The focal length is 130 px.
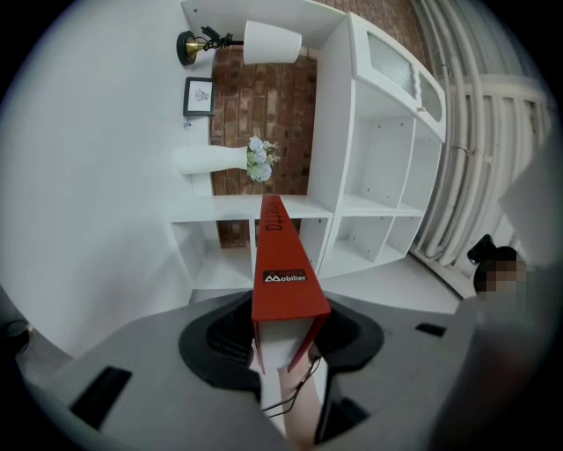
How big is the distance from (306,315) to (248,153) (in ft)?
1.44

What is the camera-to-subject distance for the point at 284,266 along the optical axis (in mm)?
98

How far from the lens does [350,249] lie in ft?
2.22

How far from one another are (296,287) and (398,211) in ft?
2.09

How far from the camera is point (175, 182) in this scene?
0.36m

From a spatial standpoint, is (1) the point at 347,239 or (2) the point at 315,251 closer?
(2) the point at 315,251

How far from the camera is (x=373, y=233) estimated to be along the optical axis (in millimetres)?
583

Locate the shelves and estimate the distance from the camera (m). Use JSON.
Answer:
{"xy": [378, 203], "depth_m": 0.501}

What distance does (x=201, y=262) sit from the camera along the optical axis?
522 mm

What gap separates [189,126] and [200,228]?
16.22 inches

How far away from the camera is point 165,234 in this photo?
0.996 ft

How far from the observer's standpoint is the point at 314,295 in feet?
0.25

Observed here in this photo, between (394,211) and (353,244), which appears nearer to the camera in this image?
(394,211)

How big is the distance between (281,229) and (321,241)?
355 mm

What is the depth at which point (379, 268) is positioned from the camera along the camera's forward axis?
1.01m

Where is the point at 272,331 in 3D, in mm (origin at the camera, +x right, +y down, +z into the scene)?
(-5, 67, 69)

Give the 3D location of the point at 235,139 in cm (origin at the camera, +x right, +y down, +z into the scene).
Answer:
(-19.7, -36.6, 50.3)

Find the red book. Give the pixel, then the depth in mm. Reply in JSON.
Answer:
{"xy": [280, 274], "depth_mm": 93}

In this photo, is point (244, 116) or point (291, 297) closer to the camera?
point (291, 297)
